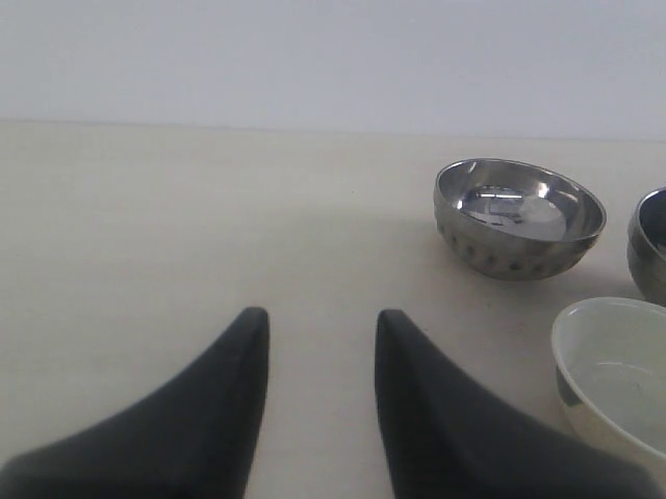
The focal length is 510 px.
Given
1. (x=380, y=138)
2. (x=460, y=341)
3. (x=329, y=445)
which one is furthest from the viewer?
(x=380, y=138)

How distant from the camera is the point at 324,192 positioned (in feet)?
1.818

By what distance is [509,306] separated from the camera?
0.411 meters

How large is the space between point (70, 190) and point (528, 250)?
436 millimetres

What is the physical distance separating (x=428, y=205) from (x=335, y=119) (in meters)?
0.210

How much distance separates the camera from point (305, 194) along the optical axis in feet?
1.795

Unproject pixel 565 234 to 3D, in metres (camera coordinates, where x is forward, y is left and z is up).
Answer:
(0.469, -0.213, -0.007)

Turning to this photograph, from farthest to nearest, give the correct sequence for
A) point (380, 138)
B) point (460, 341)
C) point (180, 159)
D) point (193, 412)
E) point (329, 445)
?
point (380, 138) → point (180, 159) → point (460, 341) → point (329, 445) → point (193, 412)

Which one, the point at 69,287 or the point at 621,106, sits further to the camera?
the point at 621,106

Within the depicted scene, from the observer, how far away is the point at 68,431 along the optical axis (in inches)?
11.59

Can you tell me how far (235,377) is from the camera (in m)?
0.082

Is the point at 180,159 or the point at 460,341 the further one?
the point at 180,159

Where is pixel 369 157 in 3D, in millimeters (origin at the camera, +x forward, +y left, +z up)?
(635, -48, 86)

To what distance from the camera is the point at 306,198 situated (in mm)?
543

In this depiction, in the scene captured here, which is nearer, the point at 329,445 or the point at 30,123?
the point at 329,445

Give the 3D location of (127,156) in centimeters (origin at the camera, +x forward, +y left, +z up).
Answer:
(59.4, 23.5, 8.1)

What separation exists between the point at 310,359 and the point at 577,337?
17.6 cm

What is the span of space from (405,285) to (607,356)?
5.98 inches

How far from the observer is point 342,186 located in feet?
1.864

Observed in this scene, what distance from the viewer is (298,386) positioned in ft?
1.106

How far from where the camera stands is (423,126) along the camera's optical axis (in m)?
0.697

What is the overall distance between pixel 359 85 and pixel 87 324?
1.426ft

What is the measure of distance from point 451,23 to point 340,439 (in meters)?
0.497
